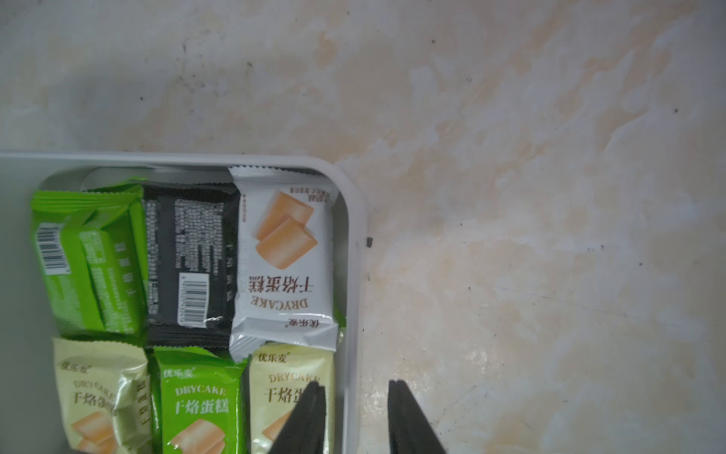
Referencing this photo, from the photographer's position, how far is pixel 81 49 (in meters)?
0.15

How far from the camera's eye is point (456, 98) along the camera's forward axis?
0.14 metres

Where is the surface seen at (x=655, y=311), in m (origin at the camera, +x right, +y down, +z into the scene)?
(0.164, 0.038, 0.139)

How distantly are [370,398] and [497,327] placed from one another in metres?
0.09

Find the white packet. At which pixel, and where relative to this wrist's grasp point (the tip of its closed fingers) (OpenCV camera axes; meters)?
(286, 255), offset (-0.036, -0.042, 0.033)

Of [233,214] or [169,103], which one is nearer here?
[233,214]

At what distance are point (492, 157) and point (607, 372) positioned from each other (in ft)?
0.44

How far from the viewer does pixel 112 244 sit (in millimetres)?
122

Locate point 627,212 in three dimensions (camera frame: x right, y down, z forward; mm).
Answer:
(143, -12, 134)

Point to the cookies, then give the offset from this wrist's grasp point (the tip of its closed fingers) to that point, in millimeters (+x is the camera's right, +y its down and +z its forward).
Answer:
[188,255], offset (-85, -42, 31)

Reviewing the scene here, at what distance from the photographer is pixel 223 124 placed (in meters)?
0.15

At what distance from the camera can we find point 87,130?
15.7 centimetres

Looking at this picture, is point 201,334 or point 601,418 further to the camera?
point 601,418

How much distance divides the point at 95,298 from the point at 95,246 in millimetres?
25

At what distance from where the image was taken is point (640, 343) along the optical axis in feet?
0.47

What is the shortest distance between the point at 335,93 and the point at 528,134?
105mm

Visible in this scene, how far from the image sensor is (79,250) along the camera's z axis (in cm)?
11.9

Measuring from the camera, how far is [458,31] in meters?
0.13

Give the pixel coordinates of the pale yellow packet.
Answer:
(286, 377)
